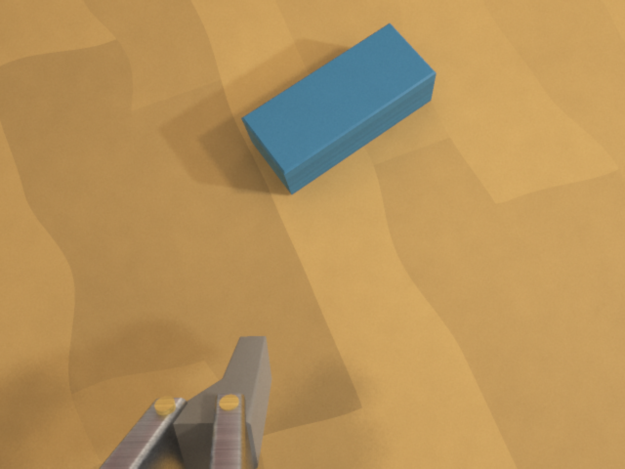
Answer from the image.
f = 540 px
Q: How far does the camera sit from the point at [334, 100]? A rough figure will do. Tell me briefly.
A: The point at [334, 100] sits 0.25 metres from the camera.
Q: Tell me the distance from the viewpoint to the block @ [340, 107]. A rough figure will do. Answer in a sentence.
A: From the look of it, the block @ [340, 107] is 0.25 metres from the camera.
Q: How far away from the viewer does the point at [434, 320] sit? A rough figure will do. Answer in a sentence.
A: From the viewpoint of this photo, the point at [434, 320] is 0.24 metres away.
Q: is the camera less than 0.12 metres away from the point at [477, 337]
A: no
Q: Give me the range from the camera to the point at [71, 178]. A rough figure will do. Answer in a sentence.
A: The distance from the camera to the point at [71, 178] is 0.28 metres.
